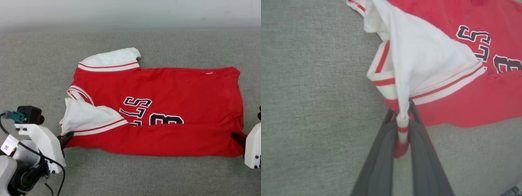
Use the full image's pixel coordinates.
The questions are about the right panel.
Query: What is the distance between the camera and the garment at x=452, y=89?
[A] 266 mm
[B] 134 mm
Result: B
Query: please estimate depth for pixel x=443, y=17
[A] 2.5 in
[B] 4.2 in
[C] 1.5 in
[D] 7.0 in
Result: D
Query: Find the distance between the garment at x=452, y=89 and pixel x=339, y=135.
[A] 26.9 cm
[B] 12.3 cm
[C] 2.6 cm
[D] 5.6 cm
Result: B
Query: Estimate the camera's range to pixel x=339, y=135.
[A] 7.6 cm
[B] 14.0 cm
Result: B
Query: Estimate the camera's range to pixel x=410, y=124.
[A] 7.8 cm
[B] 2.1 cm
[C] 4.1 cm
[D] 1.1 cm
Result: A
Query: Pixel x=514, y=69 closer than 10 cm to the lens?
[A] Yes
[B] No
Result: B
